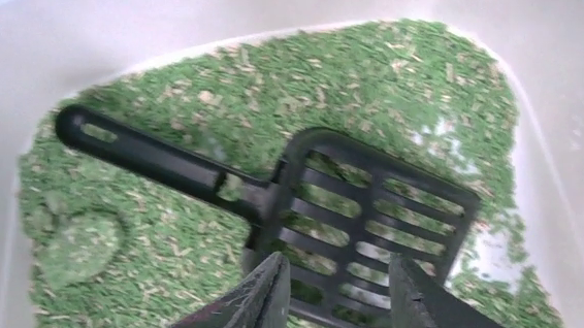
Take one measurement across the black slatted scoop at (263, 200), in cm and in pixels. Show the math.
Physical span ≈ 22.8 cm
Opposite edges: (61, 111), (445, 280)
Apparent span = sqrt((445 - 61)^2 + (280 - 111)^2) = 420 px
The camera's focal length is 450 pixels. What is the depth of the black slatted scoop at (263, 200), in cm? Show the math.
Distance from the camera = focal length * physical span / apparent span = 450 * 22.8 / 420 = 24.4 cm
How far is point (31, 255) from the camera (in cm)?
25.0
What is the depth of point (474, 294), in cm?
24.6
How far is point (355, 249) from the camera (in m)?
0.24
